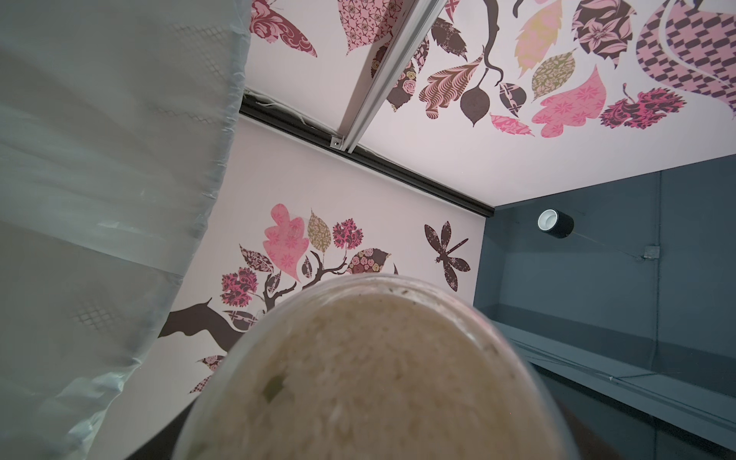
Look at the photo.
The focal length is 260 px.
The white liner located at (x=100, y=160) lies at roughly 14 centimetres from the camera.
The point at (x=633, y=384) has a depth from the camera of 166 centimetres.
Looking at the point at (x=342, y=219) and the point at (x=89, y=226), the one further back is the point at (x=342, y=219).
